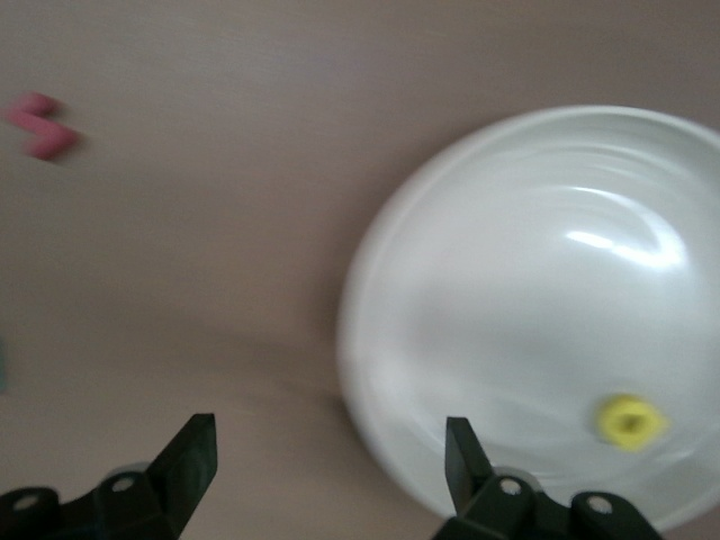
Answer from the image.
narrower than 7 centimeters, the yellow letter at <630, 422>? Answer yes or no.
Yes.
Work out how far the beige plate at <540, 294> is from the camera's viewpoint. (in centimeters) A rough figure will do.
About 20 centimeters.
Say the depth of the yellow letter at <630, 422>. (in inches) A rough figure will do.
About 8 inches.
